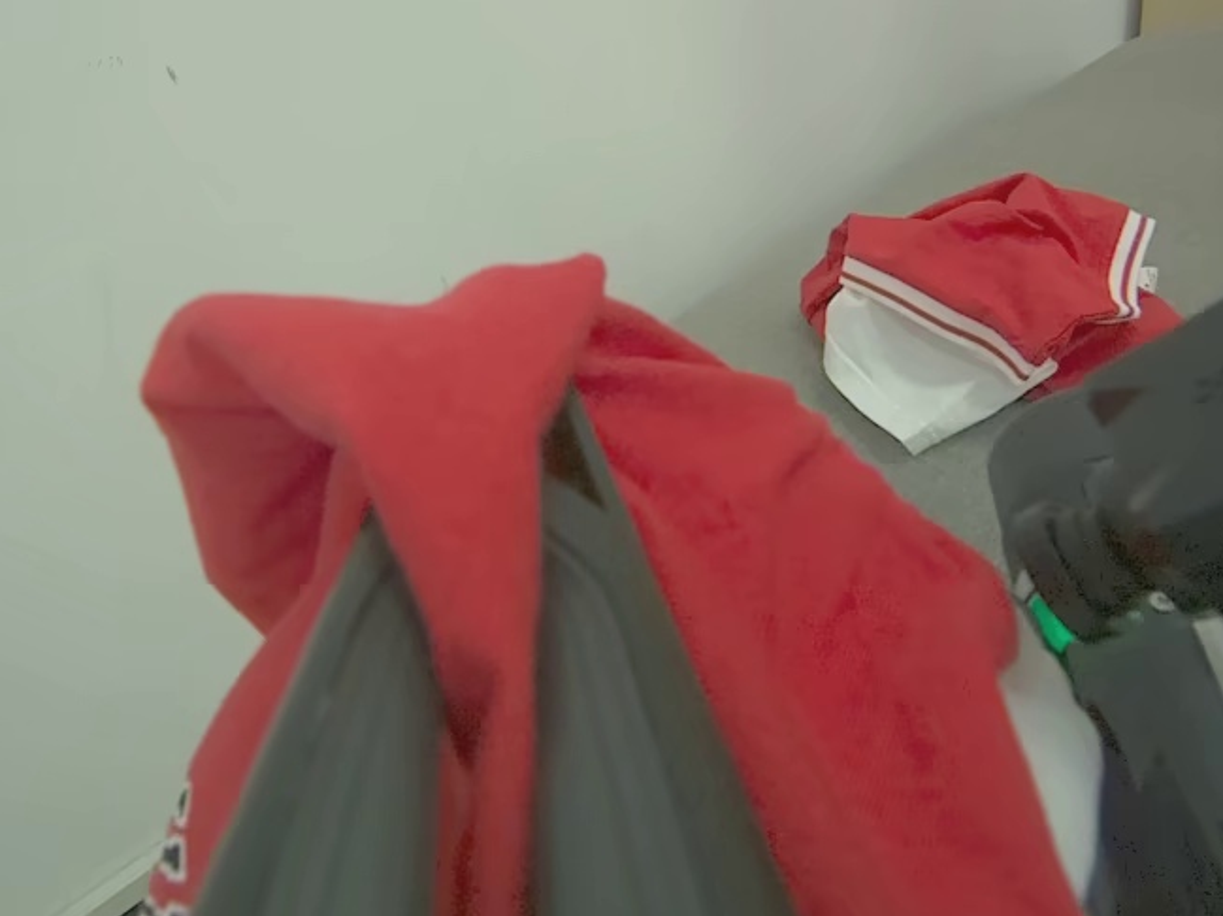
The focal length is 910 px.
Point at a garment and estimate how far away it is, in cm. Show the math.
Position in the image: (978, 300)
Endpoints: (825, 360), (1147, 217)
Apparent size = √((1147 − 825)² + (360 − 217)²) = 352 px
Real size ≈ 19.3 cm
Distance from the camera = focal length × real size / apparent size = 910 × 19.3 / 352 = 49.9 cm
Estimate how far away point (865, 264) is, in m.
0.537
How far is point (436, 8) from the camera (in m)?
0.666
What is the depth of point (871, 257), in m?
0.534
